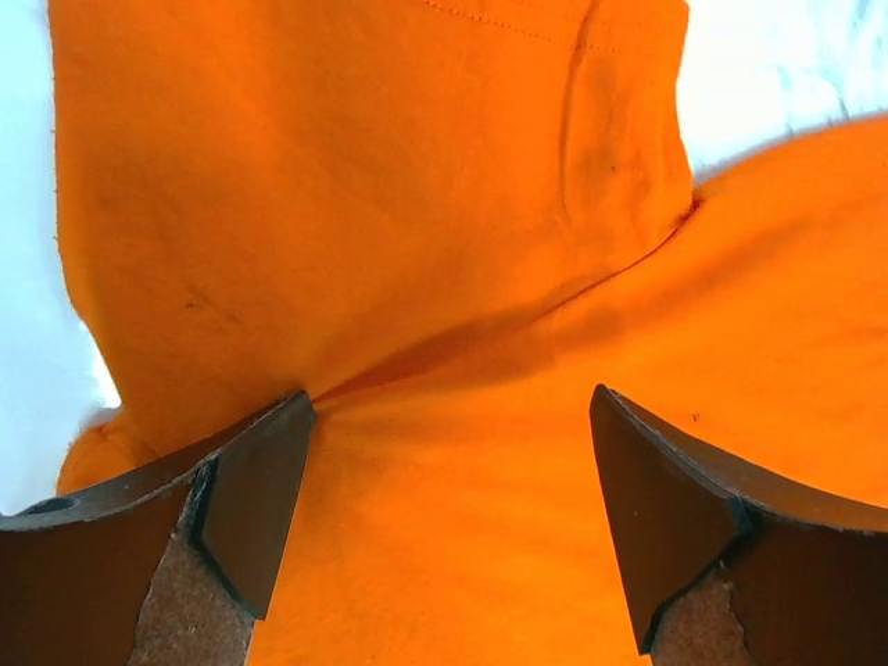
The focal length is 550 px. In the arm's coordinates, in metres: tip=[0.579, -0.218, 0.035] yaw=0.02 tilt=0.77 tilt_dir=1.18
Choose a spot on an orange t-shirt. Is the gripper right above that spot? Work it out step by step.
Orange t-shirt: pixel (421, 214)
Where the gripper would land: (432, 392)
Gap right in the picture ≈ -0.003 m
Gap up in the picture ≈ 0.051 m
Picture right, in the arm's axes = (cos(yaw), sin(yaw)) = (cos(0.02), sin(0.02)) = (1.000, 0.020)
Picture up, in the arm's axes = (-sin(yaw), cos(yaw)) = (-0.020, 1.000)
Move = gap right * picture right + gap up * picture up = -0.003 * (1.000, 0.020) + 0.051 * (-0.020, 1.000) = (-0.004, 0.051) m
Goal = tip + move = (0.579, -0.218) + (-0.004, 0.051) = (0.575, -0.167) m
Length of the move = sqrt((-0.004)^2 + 0.051^2) = 0.051 m
Lined up (within 0.02 m)? 0.051 >= 0.02, so no
